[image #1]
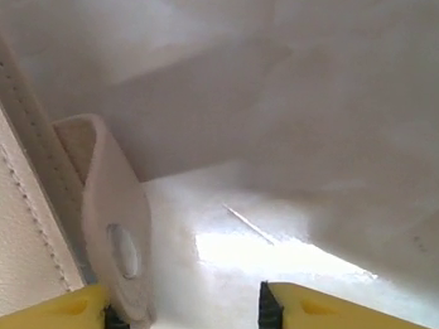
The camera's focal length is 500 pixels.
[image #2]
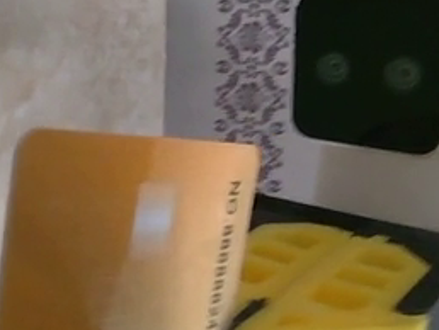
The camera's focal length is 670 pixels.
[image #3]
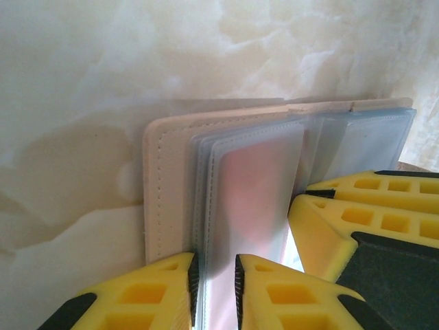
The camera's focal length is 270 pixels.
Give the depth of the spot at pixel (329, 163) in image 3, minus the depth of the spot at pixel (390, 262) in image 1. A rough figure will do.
2 centimetres.
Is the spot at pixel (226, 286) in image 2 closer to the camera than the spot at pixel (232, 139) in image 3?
Nope.
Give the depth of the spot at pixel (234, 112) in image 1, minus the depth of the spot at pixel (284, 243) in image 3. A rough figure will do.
-3 centimetres.
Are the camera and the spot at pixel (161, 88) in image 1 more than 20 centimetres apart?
Nope.
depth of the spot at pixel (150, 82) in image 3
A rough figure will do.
Approx. 7 centimetres.
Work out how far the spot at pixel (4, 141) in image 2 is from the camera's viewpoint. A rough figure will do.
Approx. 32 centimetres.
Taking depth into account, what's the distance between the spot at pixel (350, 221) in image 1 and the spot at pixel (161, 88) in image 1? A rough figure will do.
Approx. 5 centimetres.
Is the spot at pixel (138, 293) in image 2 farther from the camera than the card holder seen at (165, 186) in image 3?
Yep.
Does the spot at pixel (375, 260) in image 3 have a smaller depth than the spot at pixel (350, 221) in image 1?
Yep.
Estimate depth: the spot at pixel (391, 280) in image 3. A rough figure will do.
Approx. 8 centimetres.
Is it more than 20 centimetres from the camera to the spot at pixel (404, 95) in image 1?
Nope.
